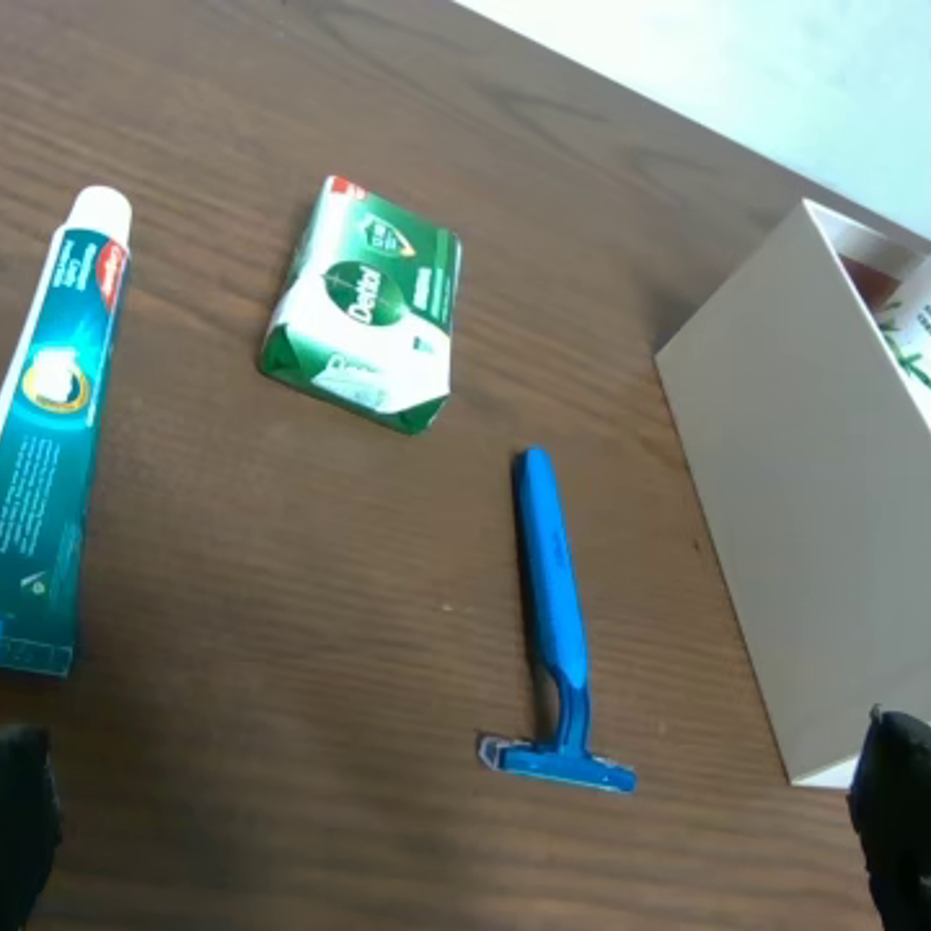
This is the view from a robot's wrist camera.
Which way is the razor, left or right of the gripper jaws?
right

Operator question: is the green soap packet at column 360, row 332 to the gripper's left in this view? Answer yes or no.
yes

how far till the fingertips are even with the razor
approx. 9 centimetres

